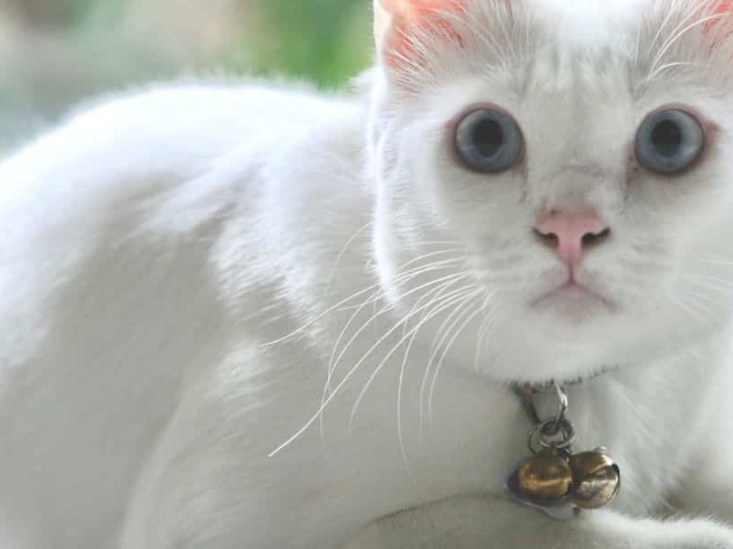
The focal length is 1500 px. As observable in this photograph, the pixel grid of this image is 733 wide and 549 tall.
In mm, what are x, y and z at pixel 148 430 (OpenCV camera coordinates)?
(-201, 144, 1390)

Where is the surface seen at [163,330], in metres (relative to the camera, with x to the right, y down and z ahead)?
(-0.19, 0.05, 1.40)

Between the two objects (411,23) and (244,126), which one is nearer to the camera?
(411,23)

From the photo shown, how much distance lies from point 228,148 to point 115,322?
221 mm

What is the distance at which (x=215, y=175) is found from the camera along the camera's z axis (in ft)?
4.82

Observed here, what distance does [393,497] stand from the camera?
121 centimetres

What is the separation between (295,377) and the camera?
127 centimetres

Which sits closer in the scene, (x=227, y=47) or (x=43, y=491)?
(x=43, y=491)

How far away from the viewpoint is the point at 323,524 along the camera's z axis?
1.21 meters

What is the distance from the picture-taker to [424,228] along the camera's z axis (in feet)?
3.90

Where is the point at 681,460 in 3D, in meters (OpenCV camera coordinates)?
(0.29, 0.17, 1.37)

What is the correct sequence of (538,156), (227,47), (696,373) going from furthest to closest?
(227,47), (696,373), (538,156)

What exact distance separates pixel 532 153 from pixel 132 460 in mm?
504

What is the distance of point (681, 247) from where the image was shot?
1125 millimetres

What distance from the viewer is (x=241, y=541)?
4.02 feet

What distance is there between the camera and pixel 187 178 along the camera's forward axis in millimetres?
1503

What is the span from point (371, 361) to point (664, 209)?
0.29 m

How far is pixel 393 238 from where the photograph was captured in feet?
3.98

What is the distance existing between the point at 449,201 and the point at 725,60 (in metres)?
0.25

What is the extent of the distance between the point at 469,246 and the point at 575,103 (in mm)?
134

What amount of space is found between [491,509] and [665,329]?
0.20 m

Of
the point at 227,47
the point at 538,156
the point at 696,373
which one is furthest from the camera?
the point at 227,47

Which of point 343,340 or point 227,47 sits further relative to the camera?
point 227,47
